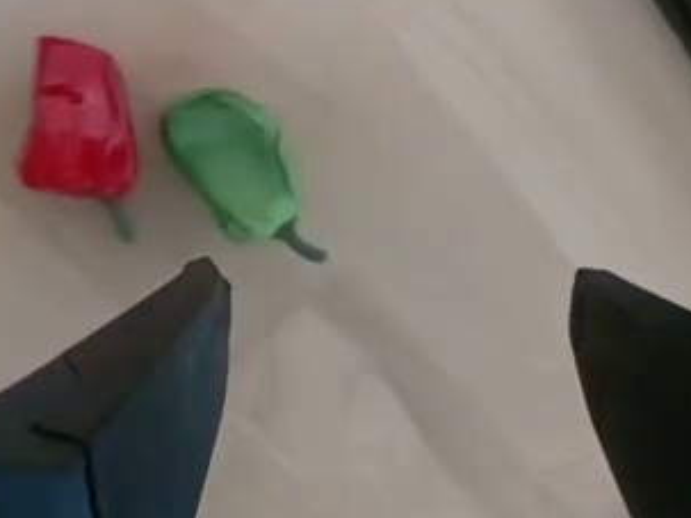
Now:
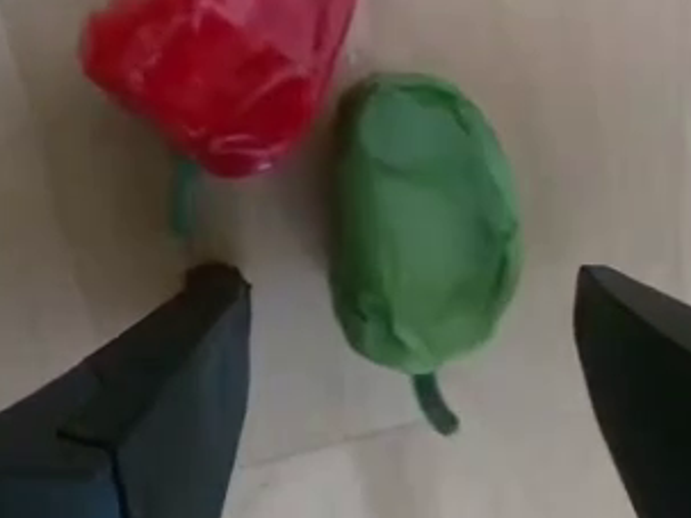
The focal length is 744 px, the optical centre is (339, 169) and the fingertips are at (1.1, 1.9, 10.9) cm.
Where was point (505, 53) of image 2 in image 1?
[243, 47]
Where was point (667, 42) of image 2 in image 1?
out of view
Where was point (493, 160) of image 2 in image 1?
[255, 113]
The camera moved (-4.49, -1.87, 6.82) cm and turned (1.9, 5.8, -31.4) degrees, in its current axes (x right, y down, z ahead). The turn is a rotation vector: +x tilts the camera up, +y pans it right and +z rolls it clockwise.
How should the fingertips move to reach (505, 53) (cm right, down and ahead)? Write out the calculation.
Match in image 1: (243, 47)
Lens distortion: small
Without the rotation = (243, 47) rotated by (-1.9, -5.8, 31.4) degrees = (242, 17)
Shift in x = 242 − 505 = -263 px
Pixels from centre = 242 − 339 = -97 px
Depth = (focal length × move right − pixels from centre × move ahead) ÷ shift = (744 × (-4.49) − (-97) × 6.82) ÷ (-263) = (-3340.56 − (-661.54)) ÷ (-263) = -2679.02 ÷ (-263) = 10.2 cm
Right of the camera = (x − centre x) × depth ÷ focal length = (505 − 339) × 10.2 ÷ 744 = 2.3 cm
Down from the camera = (y − centre y) × depth ÷ focal length = (53 − 169) × 10.2 ÷ 744 = -1.6 cm
Offset = (right, down, depth) − fingertips = (2.3, -1.6, 10.2) − (1.1, 1.9, 10.9) = (1.2, -3.5, -0.7) cm
If I closed now, would that point be between the fingertips? no
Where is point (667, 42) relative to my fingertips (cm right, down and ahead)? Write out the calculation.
Match in image 1: out of view, so can't triangulate
Depth by eye ≈ 10.7 cm
Right of the camera = (x − centre x) × depth ÷ focal length = (667 − 339) × 10.7 ÷ 744 = 4.7 cm
Down from the camera = (y − centre y) × depth ÷ focal length = (42 − 169) × 10.7 ÷ 744 = -1.8 cm
Offset = (right, down, depth) − fingertips = (4.7, -1.8, 10.7) − (1.1, 1.9, 10.9) = (3.6, -3.7, -0.2) cm
If I closed now, would that point be between the fingertips? no
